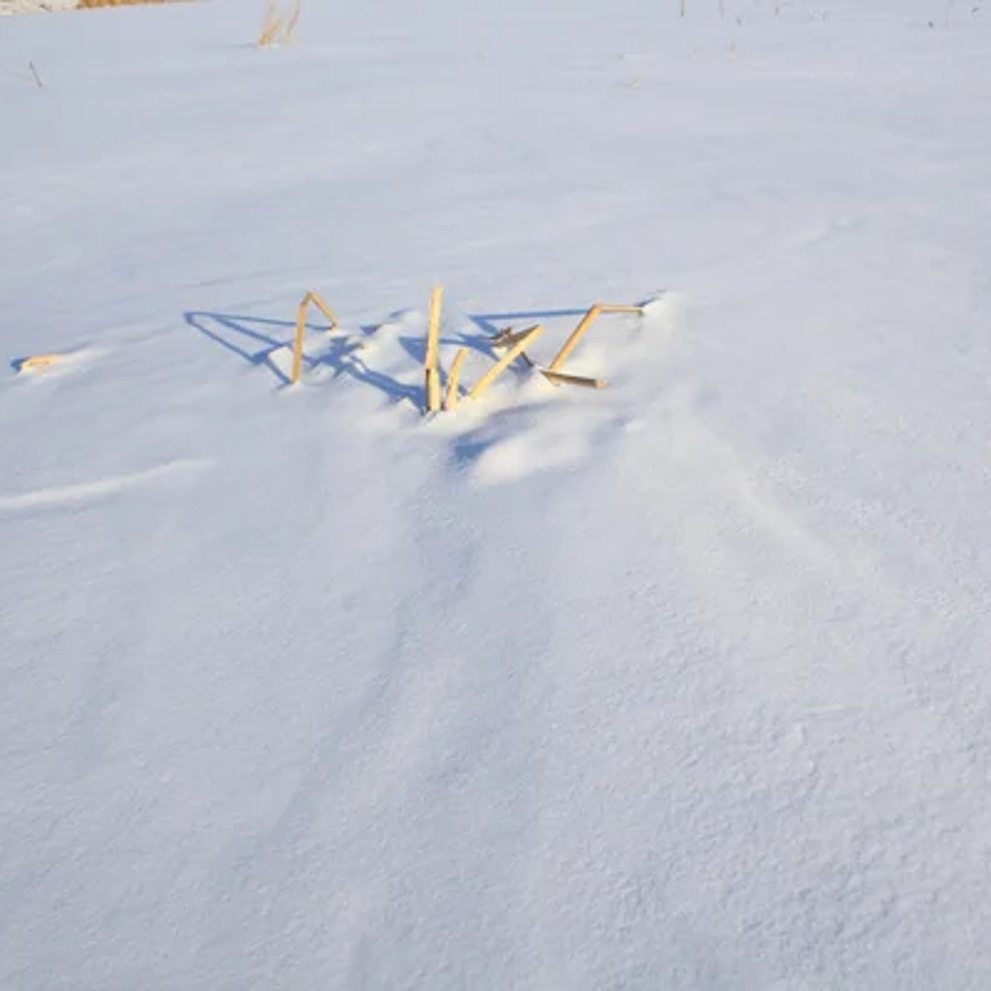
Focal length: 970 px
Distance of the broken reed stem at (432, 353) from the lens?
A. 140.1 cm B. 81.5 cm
A.
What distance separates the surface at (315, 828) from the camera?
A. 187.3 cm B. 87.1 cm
B.
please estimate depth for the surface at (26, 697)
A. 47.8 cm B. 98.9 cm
B.
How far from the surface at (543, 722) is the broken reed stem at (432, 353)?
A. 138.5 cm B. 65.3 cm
B.
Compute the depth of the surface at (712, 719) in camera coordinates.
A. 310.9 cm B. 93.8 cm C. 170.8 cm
B.
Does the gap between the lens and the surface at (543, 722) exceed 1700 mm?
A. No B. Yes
A.
